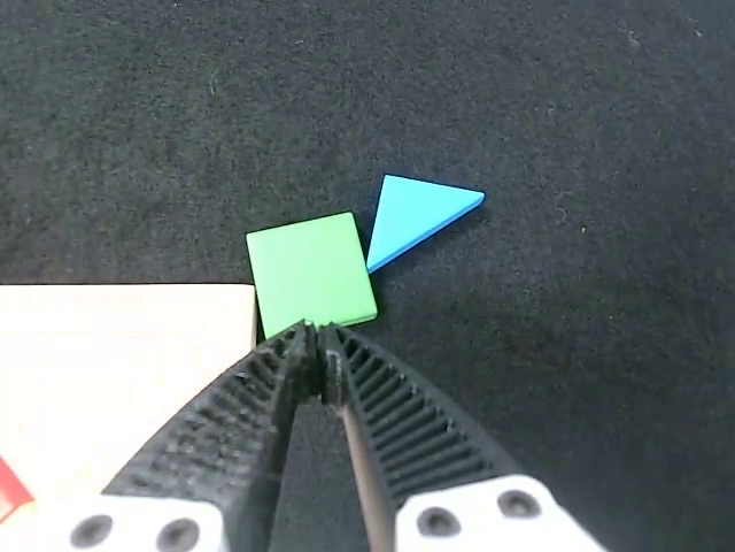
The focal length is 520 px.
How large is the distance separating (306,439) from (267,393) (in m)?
0.062

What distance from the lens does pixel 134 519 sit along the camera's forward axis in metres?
0.074

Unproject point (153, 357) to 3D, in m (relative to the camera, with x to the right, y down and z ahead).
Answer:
(-0.065, 0.028, 0.164)

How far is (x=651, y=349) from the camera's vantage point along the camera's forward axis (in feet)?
0.554

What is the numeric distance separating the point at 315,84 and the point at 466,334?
10.8cm

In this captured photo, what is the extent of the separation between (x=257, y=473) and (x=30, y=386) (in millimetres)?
115

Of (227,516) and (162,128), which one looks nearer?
(227,516)

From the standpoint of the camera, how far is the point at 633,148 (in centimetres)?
19.2

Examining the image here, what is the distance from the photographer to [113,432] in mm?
158

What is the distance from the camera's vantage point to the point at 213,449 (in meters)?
0.089

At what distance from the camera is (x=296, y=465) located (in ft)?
0.514

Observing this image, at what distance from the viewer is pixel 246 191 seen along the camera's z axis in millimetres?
184

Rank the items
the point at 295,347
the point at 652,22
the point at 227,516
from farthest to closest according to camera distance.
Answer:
1. the point at 652,22
2. the point at 295,347
3. the point at 227,516

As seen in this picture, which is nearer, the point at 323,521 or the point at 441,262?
the point at 323,521

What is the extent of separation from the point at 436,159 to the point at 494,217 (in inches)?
1.17

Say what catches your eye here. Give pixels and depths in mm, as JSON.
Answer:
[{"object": "blue triangle", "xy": [416, 214], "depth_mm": 173}, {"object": "green square", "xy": [310, 274], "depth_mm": 165}]

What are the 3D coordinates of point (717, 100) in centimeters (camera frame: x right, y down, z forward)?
(13.6, -6.3, 19.9)

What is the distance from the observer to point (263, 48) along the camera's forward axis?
0.202 m
